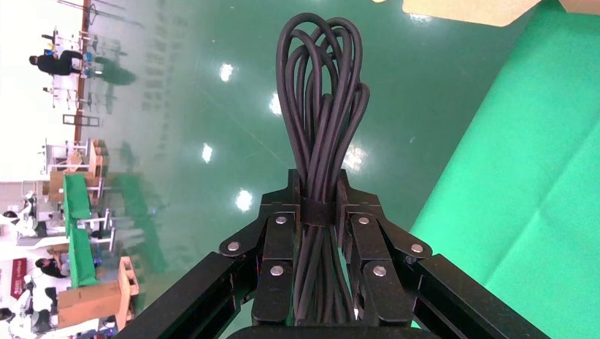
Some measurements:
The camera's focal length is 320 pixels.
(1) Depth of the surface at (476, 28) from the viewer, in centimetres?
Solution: Depth: 39.7 centimetres.
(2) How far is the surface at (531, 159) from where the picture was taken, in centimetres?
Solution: Approximately 35.8 centimetres.
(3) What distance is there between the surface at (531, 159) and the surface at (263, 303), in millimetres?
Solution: It's about 390 millimetres.
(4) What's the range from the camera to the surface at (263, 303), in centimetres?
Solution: Estimated at 8.3 centimetres.
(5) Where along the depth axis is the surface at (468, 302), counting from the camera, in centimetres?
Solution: Roughly 8.5 centimetres from the viewpoint.
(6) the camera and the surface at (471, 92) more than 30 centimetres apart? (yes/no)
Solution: yes
